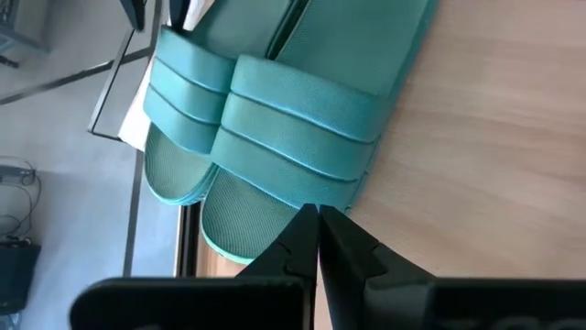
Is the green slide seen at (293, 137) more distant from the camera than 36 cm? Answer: no
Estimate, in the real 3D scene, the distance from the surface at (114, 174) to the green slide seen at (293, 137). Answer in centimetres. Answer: 216.4 cm
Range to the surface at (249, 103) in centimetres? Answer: 18.2 cm
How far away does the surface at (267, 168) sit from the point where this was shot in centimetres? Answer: 17.8 cm
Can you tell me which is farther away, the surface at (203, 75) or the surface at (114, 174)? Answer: the surface at (114, 174)
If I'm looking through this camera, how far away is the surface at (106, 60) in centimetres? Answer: 226.3 cm
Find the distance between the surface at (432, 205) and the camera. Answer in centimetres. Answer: 17.7 cm
